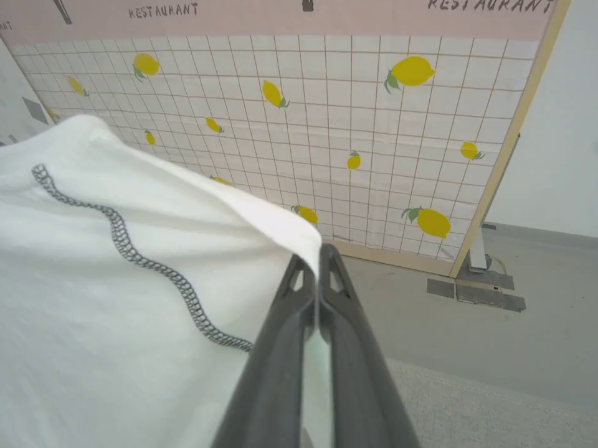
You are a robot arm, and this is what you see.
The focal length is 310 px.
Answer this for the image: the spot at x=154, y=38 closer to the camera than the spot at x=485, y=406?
No.
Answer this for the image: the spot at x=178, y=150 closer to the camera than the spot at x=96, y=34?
No.
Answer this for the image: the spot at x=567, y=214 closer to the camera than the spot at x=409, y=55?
No.
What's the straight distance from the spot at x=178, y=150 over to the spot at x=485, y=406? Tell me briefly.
~34.6 inches
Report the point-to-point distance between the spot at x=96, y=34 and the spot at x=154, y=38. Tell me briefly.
6.5 inches
